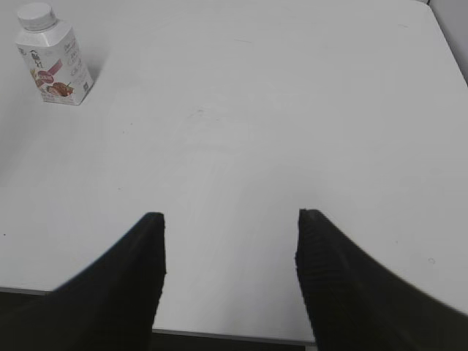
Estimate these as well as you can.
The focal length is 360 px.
jaws right of the white cap at (36, 16)? (Y/N)
Answer:
Y.
Hey, is the bottle at (46, 42) more than 81 cm away from the gripper's fingertips if you measure in a straight line? (Y/N)
Answer:
N.
